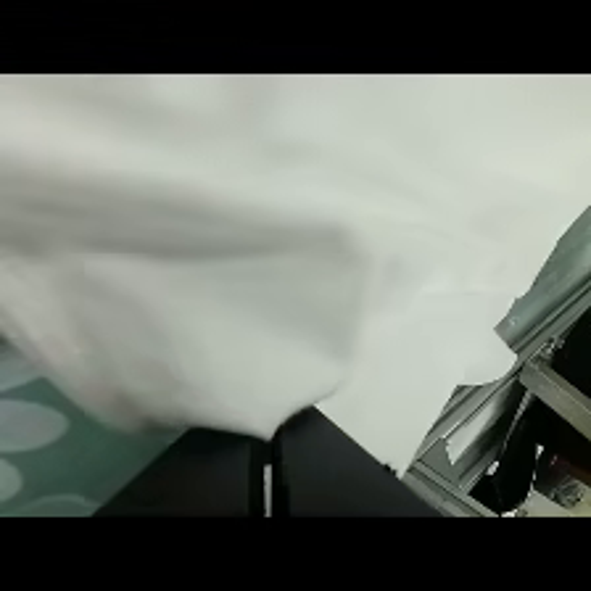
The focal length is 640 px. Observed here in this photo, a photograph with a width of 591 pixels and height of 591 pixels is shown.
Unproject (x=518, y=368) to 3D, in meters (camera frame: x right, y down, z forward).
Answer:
(0.190, 0.049, 0.495)

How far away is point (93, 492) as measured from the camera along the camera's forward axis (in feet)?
0.615

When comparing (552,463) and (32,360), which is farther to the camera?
(552,463)

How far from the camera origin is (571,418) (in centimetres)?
49.2

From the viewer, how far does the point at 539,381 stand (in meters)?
0.505

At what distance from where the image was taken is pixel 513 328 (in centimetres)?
47.7

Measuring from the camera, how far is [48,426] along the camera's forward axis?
163 millimetres

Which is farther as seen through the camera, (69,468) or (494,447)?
(494,447)

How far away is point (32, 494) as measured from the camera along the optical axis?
0.558ft

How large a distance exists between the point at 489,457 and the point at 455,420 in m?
0.187

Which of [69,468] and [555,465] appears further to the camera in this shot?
[555,465]

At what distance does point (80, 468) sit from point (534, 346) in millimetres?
418

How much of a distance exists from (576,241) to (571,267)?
0.035m

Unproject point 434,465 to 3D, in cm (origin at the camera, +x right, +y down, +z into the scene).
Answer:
(9.5, 9.6, 37.9)

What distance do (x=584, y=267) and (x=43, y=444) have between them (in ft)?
1.713

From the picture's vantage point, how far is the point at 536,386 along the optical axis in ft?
1.663

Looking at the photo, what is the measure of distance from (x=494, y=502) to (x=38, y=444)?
20.21 inches

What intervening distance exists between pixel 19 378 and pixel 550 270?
425 mm

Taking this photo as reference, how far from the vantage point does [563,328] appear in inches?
21.01

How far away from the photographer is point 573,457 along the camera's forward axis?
571 millimetres

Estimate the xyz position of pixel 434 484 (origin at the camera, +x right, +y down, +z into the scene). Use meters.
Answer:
(0.092, 0.103, 0.366)
